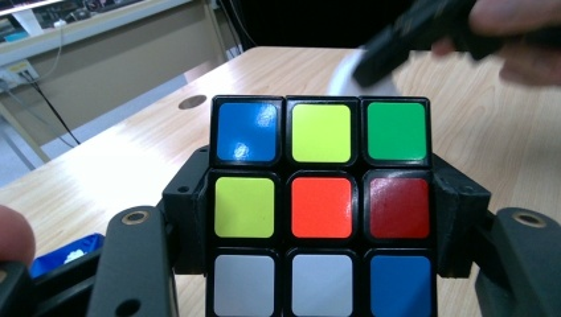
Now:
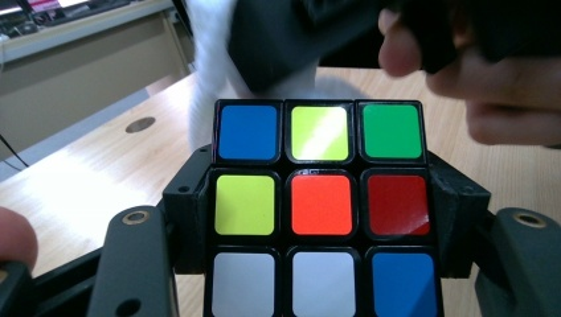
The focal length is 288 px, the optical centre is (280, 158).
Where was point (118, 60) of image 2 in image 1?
[161, 45]
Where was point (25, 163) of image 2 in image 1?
[77, 140]
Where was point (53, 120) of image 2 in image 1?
[101, 102]
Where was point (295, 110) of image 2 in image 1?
moved
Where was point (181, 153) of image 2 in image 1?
hidden
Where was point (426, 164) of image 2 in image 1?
on the gripper
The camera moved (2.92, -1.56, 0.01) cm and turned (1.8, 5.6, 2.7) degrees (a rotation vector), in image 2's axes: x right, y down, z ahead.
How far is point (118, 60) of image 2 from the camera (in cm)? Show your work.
Match in image 1: (161, 45)
Lens distortion: small
Without the rotation = (161, 45) rotated by (-1.8, -5.6, -2.7) degrees = (123, 57)
Shift in x = 123 - 118 = 5 px, too small to triangulate
Estimated depth ~ 152.4 cm
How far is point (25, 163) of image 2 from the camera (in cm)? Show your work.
Match in image 1: (77, 140)
Lens distortion: small
Without the rotation = (77, 140) rotated by (-1.8, -5.6, -2.7) degrees = (31, 159)
Shift in x = 31 - 25 = 6 px, too small to triangulate
Estimated depth ~ 128.3 cm
